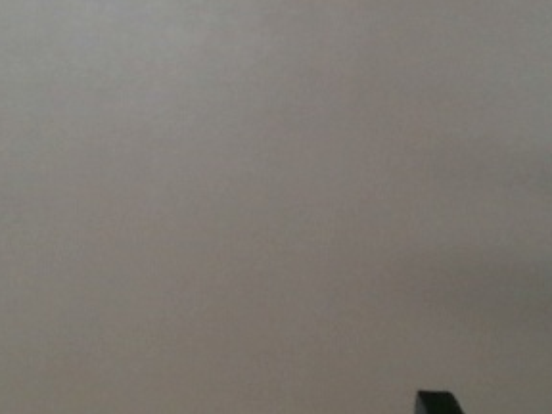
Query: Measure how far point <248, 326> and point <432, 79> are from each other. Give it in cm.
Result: About 24.2 centimeters
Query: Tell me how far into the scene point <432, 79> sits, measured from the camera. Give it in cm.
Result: About 56.1 centimeters
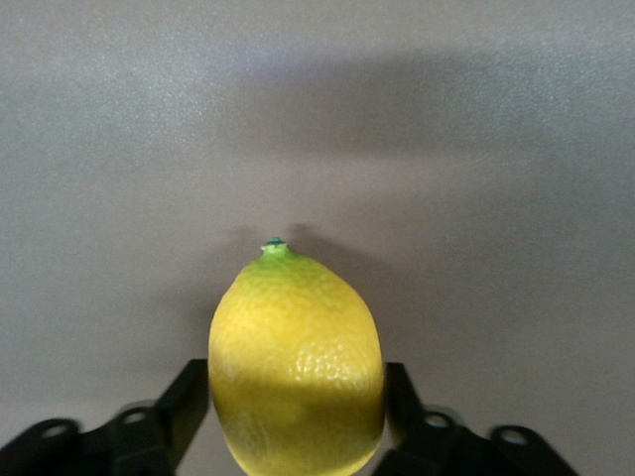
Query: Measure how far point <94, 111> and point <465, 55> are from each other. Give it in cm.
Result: About 13.5 centimeters
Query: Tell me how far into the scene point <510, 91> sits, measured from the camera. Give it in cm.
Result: About 13.9 centimeters
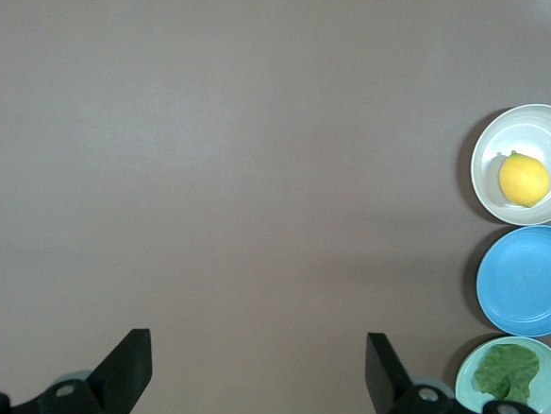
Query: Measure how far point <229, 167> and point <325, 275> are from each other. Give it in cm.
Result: About 25.2 centimeters
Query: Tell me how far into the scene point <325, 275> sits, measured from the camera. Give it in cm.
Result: About 64.5 centimeters
